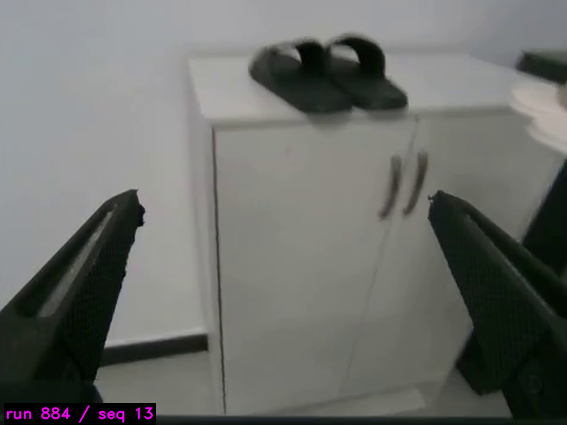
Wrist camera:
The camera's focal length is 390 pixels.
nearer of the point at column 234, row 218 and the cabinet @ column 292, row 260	the point at column 234, row 218
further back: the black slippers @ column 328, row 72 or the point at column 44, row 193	the point at column 44, row 193
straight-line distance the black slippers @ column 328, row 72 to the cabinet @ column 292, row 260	235 mm
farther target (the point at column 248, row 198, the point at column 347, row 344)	the point at column 347, row 344
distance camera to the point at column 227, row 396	647 mm
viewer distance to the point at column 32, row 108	536 mm
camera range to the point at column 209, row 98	403 mm
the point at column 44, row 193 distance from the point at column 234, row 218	386 mm
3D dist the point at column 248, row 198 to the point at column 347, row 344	374 mm
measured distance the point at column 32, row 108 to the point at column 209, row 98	321 mm
